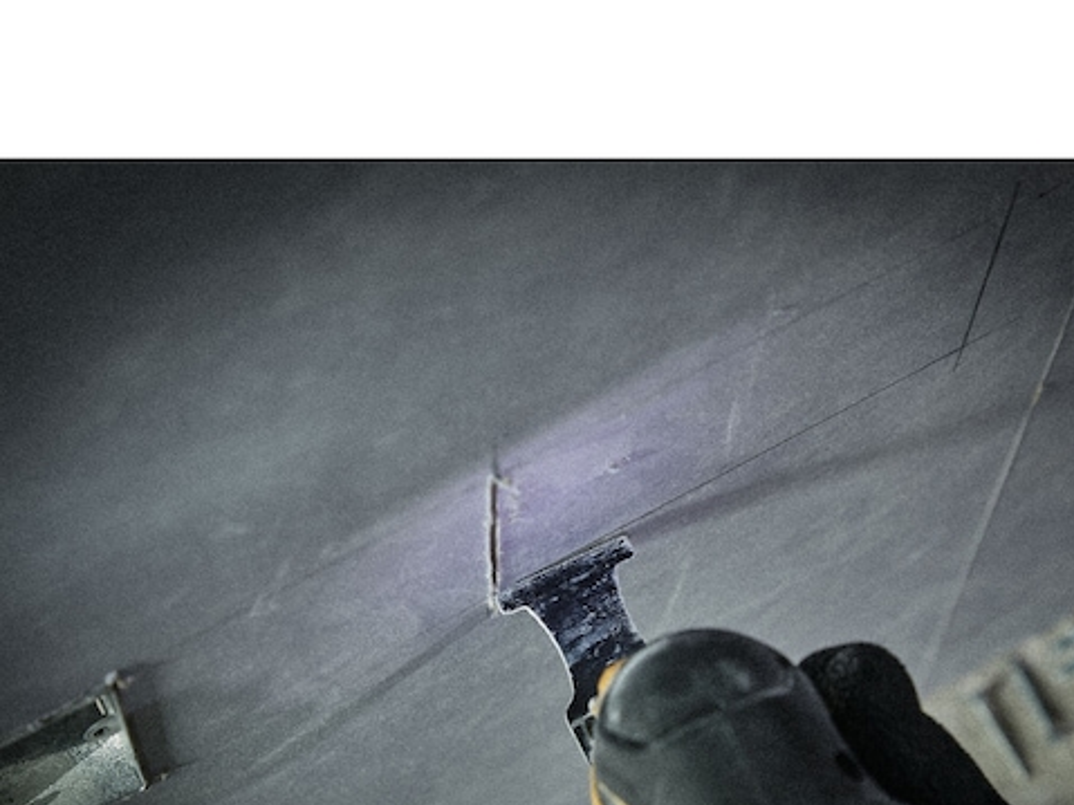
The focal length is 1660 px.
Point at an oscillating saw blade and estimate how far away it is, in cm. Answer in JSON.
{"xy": [581, 620], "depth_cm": 52.8}
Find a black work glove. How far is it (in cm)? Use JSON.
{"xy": [906, 779], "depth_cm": 46.8}
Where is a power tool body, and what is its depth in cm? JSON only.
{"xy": [734, 785], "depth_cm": 43.0}
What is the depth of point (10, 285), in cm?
37.6
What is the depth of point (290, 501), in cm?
43.2
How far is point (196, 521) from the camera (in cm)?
42.2
